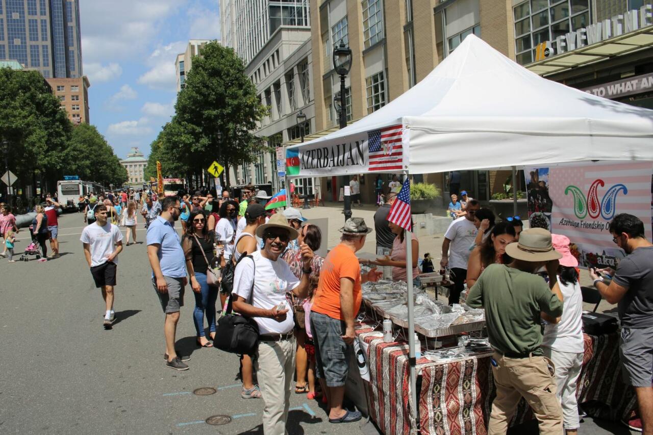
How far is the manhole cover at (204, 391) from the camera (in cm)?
524.0
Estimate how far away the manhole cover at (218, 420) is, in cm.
458.2
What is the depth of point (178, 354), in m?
6.227
